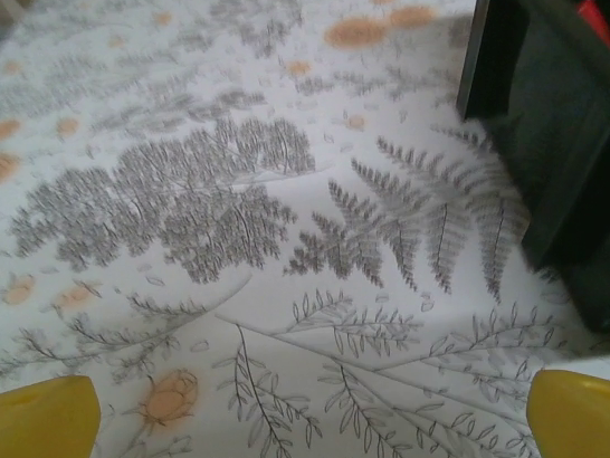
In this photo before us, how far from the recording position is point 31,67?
12.54 inches

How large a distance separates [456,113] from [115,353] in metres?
0.199

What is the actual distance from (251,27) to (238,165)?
146 mm

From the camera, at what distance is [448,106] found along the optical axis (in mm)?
235

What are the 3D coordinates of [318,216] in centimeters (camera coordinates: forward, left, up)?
(19.7, -0.6, 0.6)

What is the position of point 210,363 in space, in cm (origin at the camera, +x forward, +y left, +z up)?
(15.9, 3.5, -5.0)

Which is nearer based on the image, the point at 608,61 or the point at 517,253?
the point at 608,61

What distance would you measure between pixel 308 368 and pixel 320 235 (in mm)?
60

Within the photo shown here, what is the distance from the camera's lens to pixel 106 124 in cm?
26.1

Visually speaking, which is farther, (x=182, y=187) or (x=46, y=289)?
(x=182, y=187)

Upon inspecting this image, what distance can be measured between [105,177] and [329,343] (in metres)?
0.153

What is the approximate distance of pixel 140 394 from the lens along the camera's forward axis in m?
0.155

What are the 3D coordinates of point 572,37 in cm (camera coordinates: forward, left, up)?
(12.7, -7.8, 5.6)

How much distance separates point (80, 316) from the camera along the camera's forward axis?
0.178 metres

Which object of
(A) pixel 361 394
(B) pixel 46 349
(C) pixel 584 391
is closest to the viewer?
(C) pixel 584 391

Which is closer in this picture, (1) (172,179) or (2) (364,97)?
(1) (172,179)

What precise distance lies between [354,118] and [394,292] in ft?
0.357

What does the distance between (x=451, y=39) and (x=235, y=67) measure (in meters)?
0.140

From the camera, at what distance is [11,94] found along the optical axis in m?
0.298

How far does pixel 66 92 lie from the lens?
291mm

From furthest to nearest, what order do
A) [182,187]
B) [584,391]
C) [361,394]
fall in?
[182,187] > [361,394] > [584,391]

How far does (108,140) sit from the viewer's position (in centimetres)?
25.1

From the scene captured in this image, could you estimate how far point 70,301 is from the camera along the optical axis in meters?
0.184
